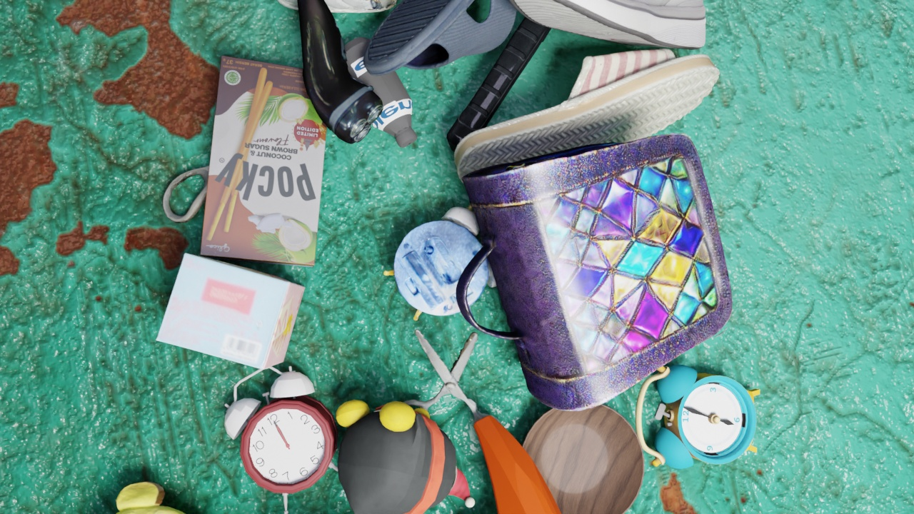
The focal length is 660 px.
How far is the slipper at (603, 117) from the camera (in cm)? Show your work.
Opposite edges: (458, 172), (718, 75)
Real size across the view ~ 26.5 cm
Apparent size = sqrt((718 - 458)**2 + (172 - 75)**2) = 278 px
Depth = focal length * real size / apparent size = 660 * 26.5 / 278 = 62.9 cm
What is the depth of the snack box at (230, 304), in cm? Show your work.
Opposite edges: (170, 295), (292, 330)
Real size across the view ~ 11.4 cm
Apparent size = sqrt((292 - 170)**2 + (330 - 295)**2) = 127 px
Depth = focal length * real size / apparent size = 660 * 11.4 / 127 = 59.2 cm
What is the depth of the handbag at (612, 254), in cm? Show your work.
Opposite edges: (553, 154), (605, 403)
Real size across the view ~ 22.2 cm
Apparent size = sqrt((605 - 553)**2 + (403 - 154)**2) = 254 px
Depth = focal length * real size / apparent size = 660 * 22.2 / 254 = 57.7 cm
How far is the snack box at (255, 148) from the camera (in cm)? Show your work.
Opposite edges: (274, 63), (255, 260)
Real size across the view ~ 18.7 cm
Apparent size = sqrt((274 - 255)**2 + (260 - 63)**2) = 198 px
Depth = focal length * real size / apparent size = 660 * 18.7 / 198 = 62.3 cm
